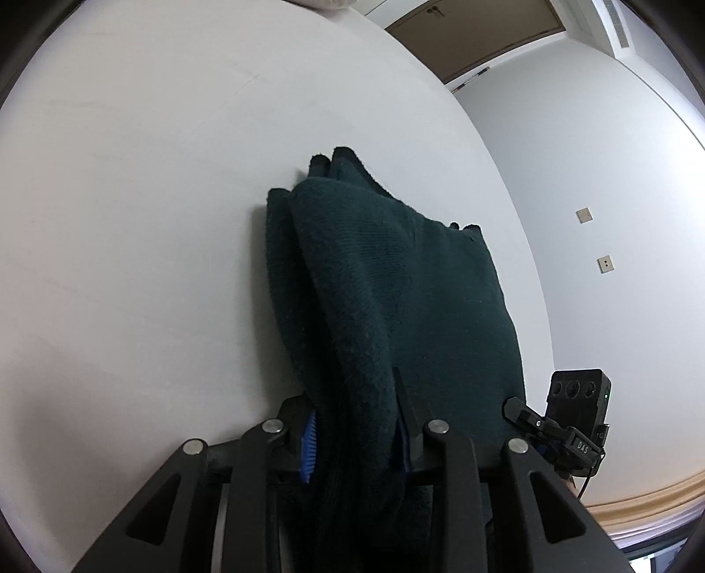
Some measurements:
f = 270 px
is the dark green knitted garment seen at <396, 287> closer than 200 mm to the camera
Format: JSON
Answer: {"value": true}
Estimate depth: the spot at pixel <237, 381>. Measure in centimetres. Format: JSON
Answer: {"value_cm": 10.3}
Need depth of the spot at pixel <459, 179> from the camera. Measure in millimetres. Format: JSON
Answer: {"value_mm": 410}
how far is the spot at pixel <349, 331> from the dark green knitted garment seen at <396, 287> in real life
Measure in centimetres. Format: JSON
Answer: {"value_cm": 5.0}
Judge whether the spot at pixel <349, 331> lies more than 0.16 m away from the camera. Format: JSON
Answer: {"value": false}
